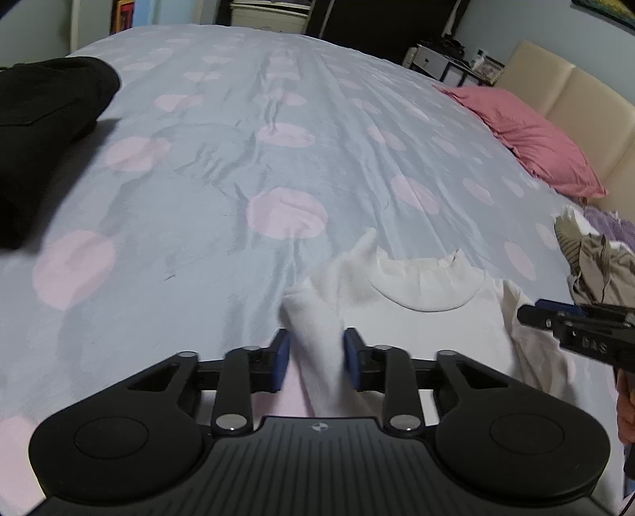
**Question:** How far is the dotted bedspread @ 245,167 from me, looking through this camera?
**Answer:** Approximately 11.1 in

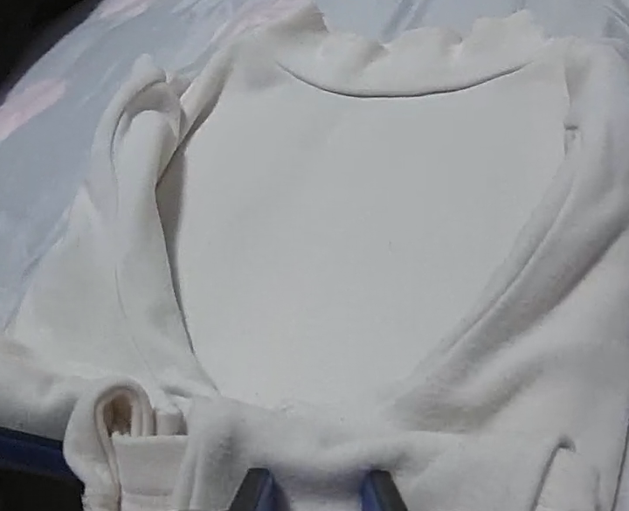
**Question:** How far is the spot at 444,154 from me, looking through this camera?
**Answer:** Approximately 10.4 in

